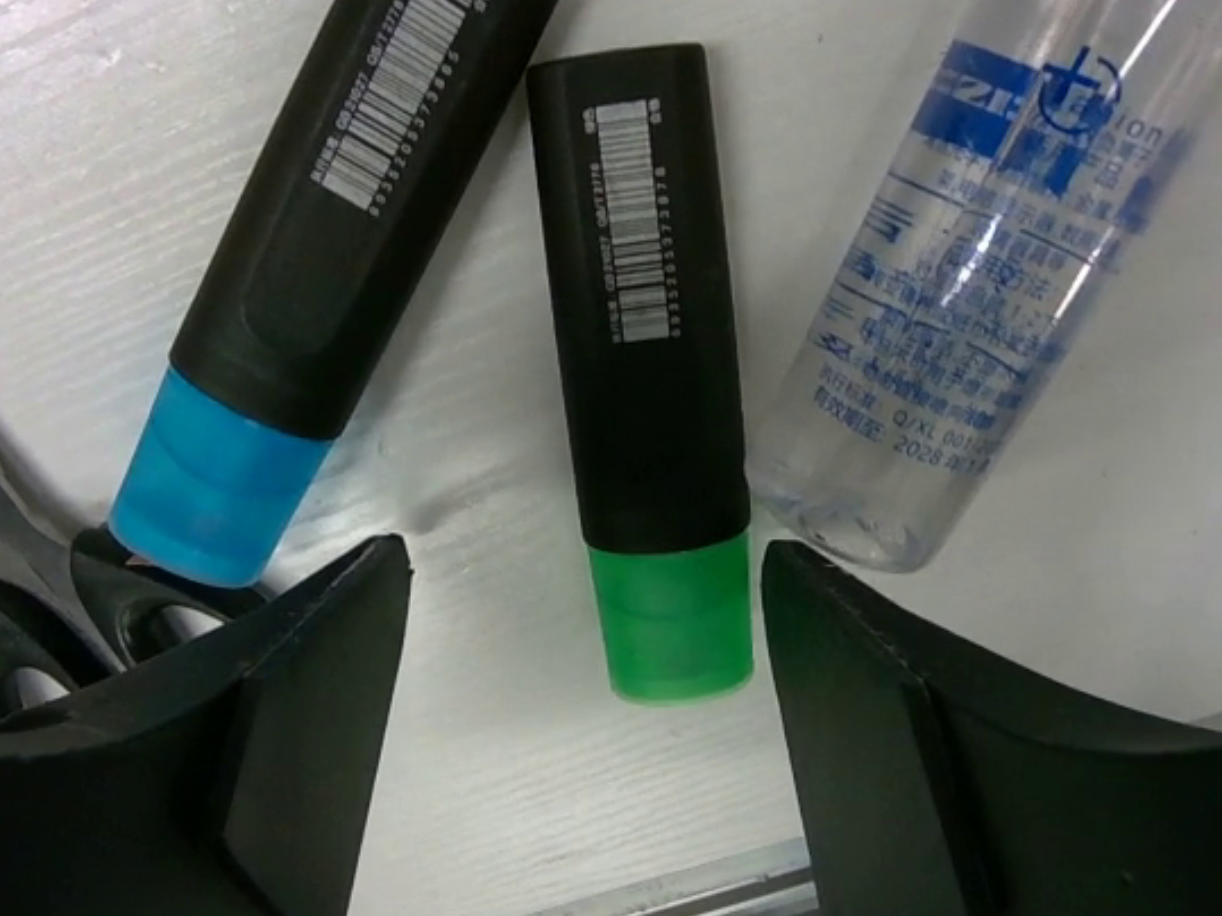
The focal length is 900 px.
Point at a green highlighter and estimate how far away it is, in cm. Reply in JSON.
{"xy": [622, 121], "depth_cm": 11.2}
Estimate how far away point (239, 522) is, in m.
0.14
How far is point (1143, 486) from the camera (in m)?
0.15
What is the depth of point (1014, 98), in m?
0.10
